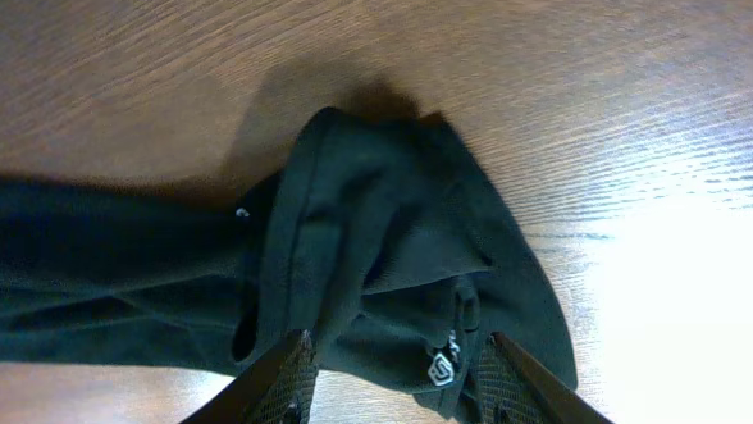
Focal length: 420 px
Query: Are my fingertips within 7 inches of the black garment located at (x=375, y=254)? (yes/no)
Result: yes
